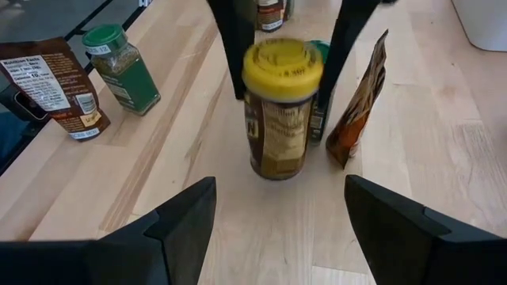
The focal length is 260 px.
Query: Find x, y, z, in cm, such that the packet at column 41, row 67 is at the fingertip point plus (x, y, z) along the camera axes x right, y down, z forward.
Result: (-23.6, -9.9, 15.9)
